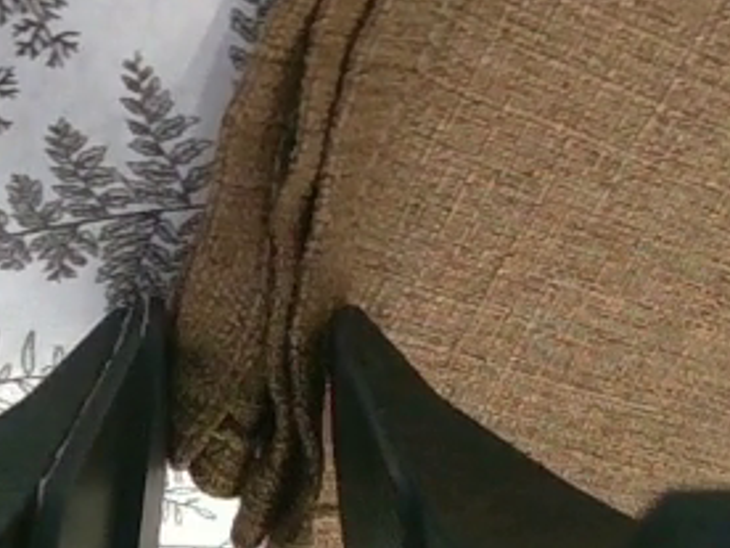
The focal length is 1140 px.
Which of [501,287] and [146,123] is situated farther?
[501,287]

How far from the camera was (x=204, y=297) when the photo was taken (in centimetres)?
14.6

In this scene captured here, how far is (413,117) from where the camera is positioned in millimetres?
144

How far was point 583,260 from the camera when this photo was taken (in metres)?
0.162

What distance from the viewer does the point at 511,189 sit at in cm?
15.3

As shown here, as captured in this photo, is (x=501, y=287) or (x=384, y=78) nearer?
(x=384, y=78)

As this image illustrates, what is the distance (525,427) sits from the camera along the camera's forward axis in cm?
17.4

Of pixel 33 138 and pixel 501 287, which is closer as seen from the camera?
pixel 33 138

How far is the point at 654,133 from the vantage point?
154 mm

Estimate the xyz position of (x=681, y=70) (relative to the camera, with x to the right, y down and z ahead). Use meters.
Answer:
(0.041, -0.027, 0.150)

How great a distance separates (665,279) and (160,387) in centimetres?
7.4

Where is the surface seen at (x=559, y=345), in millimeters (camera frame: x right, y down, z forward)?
(27, 10, 168)

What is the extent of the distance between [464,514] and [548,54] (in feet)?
0.261

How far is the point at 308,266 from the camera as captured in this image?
14.6cm

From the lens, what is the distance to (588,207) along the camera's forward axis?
15.7 centimetres

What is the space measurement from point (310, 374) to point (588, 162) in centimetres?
4.6

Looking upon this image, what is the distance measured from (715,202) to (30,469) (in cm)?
10.8

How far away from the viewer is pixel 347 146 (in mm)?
142

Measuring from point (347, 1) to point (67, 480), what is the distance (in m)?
0.068

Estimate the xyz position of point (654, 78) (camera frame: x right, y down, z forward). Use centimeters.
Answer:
(3.7, -2.6, 15.0)
